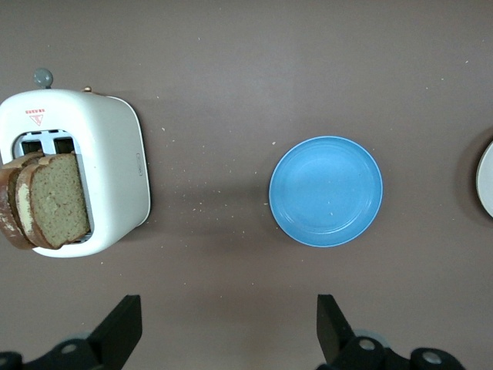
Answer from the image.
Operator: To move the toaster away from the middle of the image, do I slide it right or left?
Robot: Left
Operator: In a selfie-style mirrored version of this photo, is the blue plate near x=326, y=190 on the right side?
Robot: No
